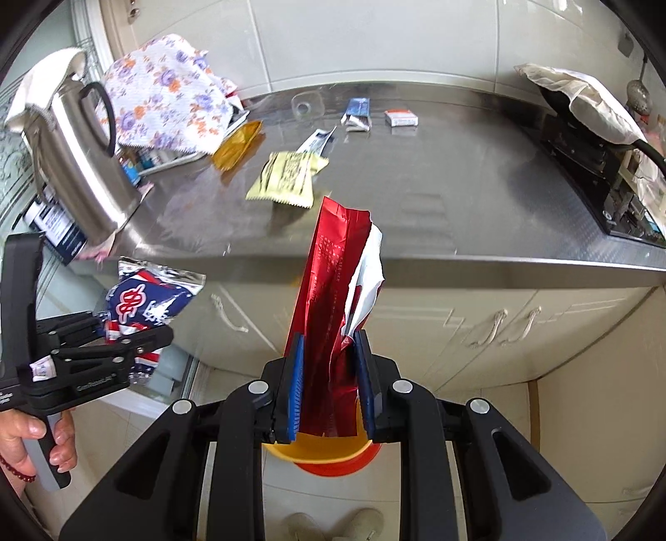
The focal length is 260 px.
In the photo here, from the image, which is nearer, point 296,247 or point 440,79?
point 296,247

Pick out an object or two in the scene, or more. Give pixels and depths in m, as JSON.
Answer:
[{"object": "yellow packet", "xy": [287, 178], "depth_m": 0.251}]

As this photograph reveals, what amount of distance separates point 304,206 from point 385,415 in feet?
0.78

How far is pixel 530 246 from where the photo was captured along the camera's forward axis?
0.667 ft

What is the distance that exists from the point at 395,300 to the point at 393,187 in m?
0.13

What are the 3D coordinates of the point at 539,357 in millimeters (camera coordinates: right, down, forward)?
(516, 208, 457)

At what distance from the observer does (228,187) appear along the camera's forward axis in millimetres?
334

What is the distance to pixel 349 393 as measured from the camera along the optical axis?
103 mm

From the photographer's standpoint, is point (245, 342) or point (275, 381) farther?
point (245, 342)

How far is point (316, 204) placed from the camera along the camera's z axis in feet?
0.91

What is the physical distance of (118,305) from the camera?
147 mm

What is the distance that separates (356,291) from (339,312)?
1.2 cm

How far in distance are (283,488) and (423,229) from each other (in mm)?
939

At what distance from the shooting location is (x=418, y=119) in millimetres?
413

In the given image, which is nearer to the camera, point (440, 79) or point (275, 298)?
point (275, 298)

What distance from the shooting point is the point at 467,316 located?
31.2 centimetres

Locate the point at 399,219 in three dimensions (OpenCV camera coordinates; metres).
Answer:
(0.067, -0.054, 0.245)

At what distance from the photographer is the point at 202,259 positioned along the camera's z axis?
10.13 inches
